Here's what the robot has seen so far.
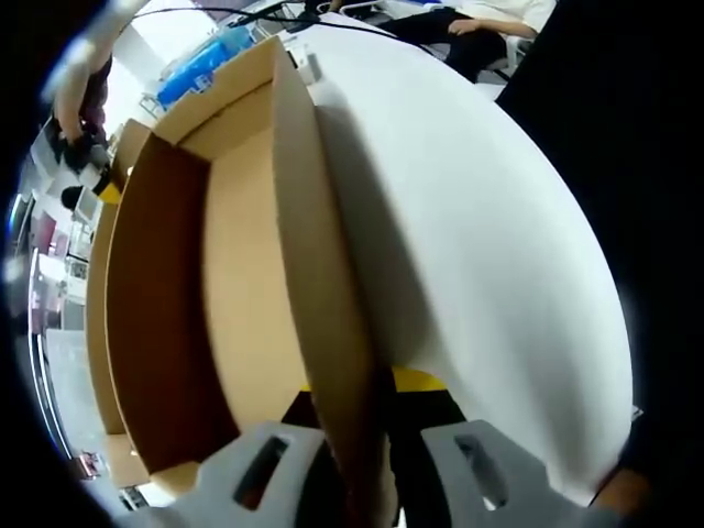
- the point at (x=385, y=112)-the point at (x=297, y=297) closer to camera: point at (x=297, y=297)
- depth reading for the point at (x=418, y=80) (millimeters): 174
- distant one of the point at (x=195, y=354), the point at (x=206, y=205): point at (x=206, y=205)
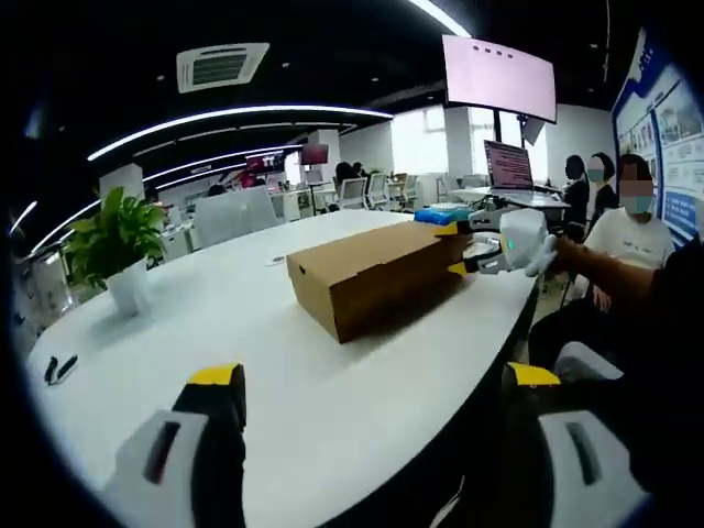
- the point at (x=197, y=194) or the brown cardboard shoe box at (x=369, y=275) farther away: point at (x=197, y=194)
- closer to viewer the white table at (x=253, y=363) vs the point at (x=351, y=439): point at (x=351, y=439)
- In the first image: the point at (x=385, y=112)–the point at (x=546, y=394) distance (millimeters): 247
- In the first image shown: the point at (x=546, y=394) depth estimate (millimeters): 100
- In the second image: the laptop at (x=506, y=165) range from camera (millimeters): 863
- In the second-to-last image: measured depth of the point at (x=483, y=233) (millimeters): 132
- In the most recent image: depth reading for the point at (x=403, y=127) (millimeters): 5001
